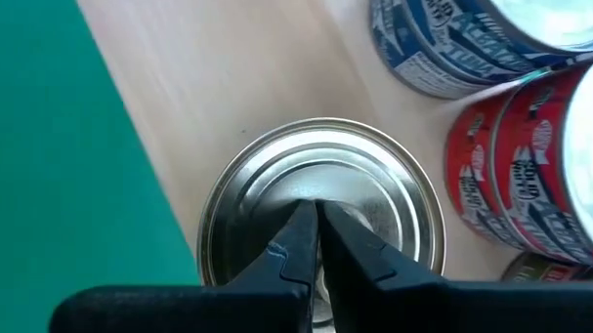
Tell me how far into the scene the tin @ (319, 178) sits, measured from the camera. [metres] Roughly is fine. ~0.11 m.
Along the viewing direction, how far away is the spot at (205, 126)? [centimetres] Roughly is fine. ~14 cm.
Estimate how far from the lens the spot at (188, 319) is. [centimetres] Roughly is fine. ~3 cm.
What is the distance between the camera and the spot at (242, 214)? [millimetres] ~113 mm.
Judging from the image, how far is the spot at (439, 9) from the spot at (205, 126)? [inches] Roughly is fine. ~4 in.
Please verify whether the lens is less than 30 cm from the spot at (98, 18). Yes.
